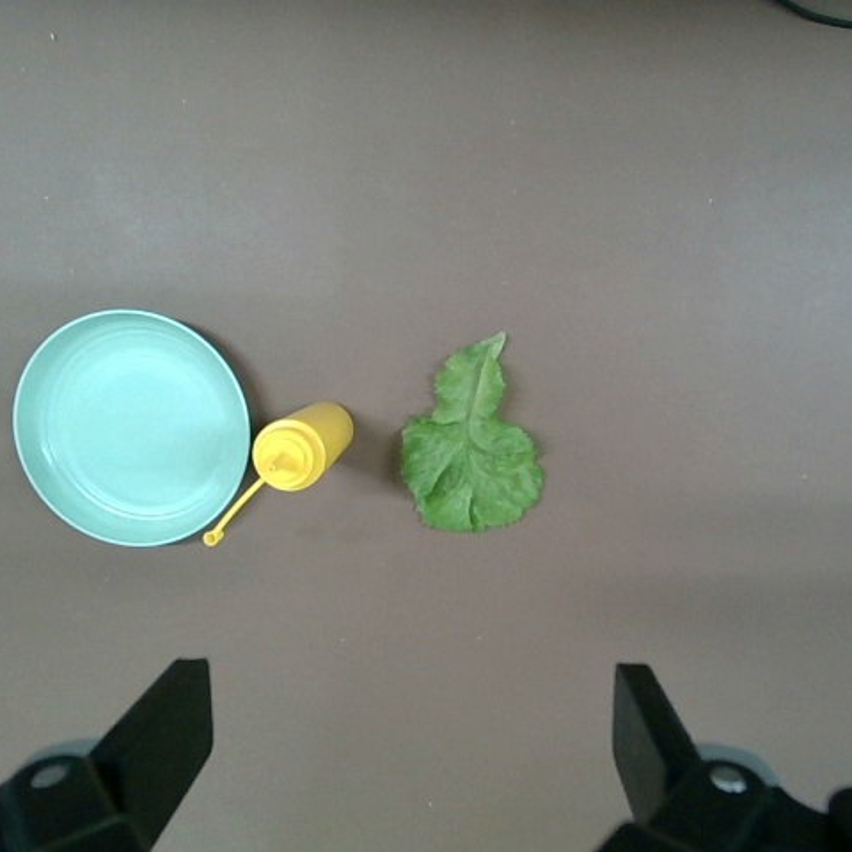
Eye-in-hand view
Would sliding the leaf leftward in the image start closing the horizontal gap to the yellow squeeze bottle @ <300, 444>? Yes
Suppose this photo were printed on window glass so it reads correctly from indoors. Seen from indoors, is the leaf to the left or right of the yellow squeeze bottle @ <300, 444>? Right
